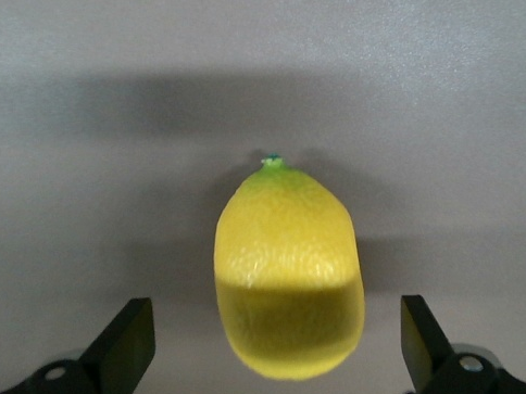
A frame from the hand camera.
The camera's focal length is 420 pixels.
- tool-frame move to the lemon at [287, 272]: right by 0 centimeters, up by 2 centimeters, back by 2 centimeters
